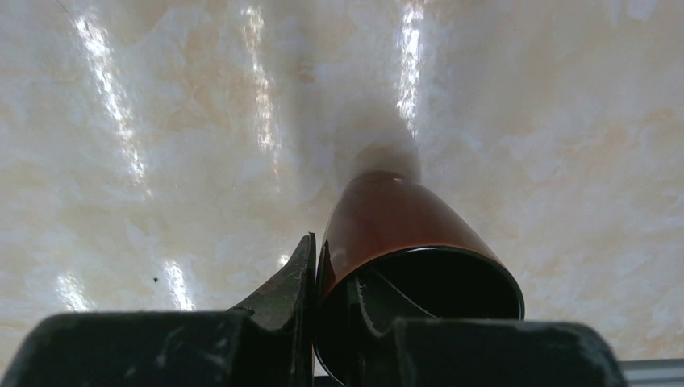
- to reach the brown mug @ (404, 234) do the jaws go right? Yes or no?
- Yes
